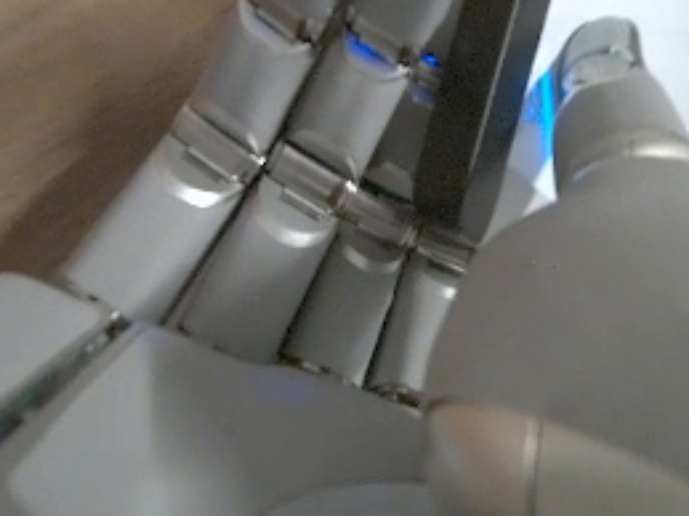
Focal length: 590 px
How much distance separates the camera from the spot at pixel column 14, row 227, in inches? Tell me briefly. It's about 5.2 inches away.
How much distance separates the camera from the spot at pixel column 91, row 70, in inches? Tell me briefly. It's about 5.2 inches away.
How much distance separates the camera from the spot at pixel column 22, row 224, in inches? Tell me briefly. It's about 5.2 inches away.
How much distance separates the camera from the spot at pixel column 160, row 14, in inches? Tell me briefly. It's about 5.5 inches away.
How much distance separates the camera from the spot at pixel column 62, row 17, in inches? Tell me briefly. It's about 5.0 inches away.
